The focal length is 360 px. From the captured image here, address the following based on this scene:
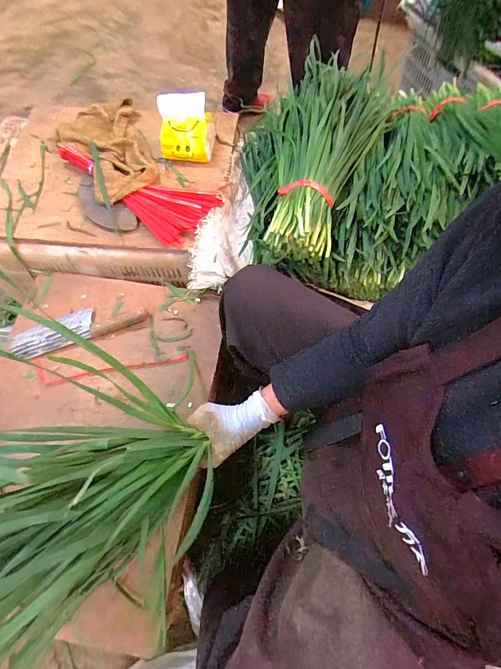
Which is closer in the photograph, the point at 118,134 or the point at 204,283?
the point at 204,283

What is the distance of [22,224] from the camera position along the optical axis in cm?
75.3

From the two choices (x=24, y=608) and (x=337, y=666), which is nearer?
(x=24, y=608)

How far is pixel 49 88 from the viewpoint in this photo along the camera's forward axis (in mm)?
1400

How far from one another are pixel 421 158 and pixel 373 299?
253 millimetres

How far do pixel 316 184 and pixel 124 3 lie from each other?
1.624 metres

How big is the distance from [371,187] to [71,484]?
610mm

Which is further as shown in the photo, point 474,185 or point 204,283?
point 204,283

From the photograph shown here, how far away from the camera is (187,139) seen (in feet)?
2.573

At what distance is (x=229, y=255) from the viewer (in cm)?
72.2

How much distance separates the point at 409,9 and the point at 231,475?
55.20 inches

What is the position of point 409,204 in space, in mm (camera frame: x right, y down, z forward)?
(252, -206, 564)

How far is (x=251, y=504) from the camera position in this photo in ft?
2.729

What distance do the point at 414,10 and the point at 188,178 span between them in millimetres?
910

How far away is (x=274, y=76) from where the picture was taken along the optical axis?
5.041 ft

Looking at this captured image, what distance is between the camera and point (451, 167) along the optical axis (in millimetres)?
590

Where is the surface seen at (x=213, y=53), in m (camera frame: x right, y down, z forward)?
(-0.159, -1.191, 1.510)

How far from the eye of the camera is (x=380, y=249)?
586mm

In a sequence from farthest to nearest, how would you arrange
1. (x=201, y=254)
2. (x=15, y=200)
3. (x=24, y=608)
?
1. (x=15, y=200)
2. (x=201, y=254)
3. (x=24, y=608)

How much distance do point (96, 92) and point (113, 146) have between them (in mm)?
865

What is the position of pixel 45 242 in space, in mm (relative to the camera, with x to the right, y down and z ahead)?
(-423, -189, 734)

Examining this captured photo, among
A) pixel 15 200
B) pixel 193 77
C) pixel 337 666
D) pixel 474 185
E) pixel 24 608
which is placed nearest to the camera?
pixel 24 608

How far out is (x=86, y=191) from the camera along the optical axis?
30.18 inches
